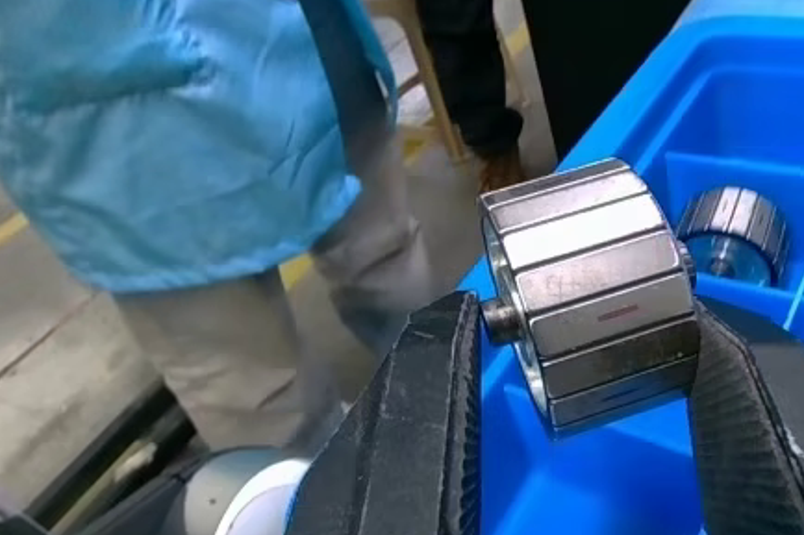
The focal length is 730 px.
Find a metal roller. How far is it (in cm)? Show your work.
Position in the image: (591, 271)
Opposite edges: (554, 175), (622, 413)
Apparent size = sqrt((622 - 554)^2 + (413 - 175)^2) = 248 px
Real size: about 3.4 cm
Distance from the camera = focal length * real size / apparent size = 730 * 3.4 / 248 = 10.0 cm
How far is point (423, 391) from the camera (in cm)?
7.6
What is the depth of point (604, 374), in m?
0.09
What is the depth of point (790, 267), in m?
0.21
